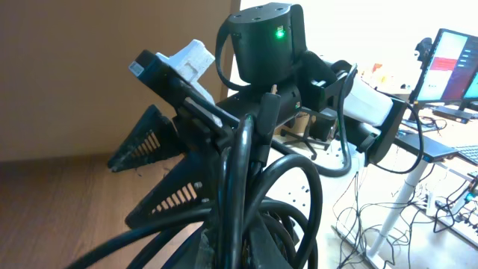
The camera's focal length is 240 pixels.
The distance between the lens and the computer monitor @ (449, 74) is 48.2 inches.
